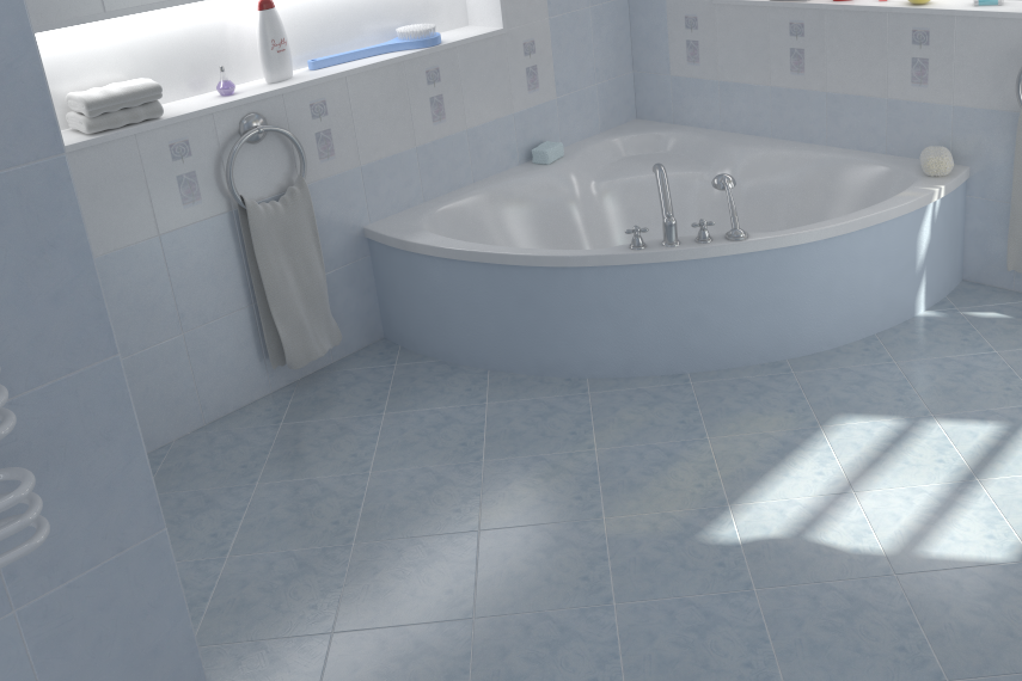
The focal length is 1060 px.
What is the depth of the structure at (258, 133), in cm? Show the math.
Opposite edges: (225, 178), (298, 141)
Real size ≈ 26.6 cm
Apparent size = √((298 − 225)² + (178 − 141)²) = 82 px
Distance = focal length × real size / apparent size = 1060 × 26.6 / 82 = 343.9 cm
